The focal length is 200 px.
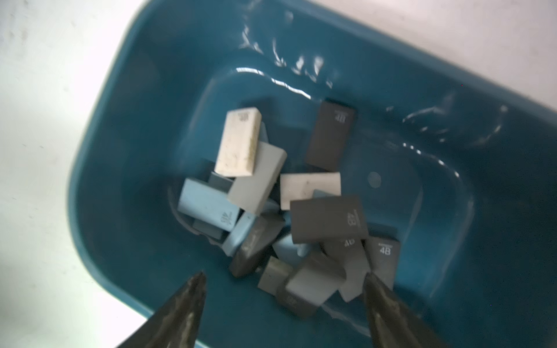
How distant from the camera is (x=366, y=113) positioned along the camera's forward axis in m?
0.147

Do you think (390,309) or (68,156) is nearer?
(390,309)

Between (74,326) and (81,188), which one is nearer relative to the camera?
(81,188)

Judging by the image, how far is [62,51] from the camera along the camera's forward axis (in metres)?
0.179

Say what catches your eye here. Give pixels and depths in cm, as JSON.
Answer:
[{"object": "box", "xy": [135, 151], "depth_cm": 13.6}]

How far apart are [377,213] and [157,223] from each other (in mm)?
171

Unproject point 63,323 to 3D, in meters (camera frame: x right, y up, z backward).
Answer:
(-0.202, -0.131, -0.182)

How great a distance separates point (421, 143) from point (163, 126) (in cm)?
19.2

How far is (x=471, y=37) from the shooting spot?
0.146 meters

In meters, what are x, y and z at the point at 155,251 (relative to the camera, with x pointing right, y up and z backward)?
(-0.085, -0.050, -0.133)

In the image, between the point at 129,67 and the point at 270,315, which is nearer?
the point at 129,67

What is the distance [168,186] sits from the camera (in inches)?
6.49

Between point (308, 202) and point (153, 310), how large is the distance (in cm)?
10.0

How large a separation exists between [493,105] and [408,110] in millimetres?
37

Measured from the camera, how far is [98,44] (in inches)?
6.91

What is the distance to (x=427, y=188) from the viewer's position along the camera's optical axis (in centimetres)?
14.7

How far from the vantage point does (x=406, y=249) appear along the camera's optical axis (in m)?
0.149

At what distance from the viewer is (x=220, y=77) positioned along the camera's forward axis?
0.159 m
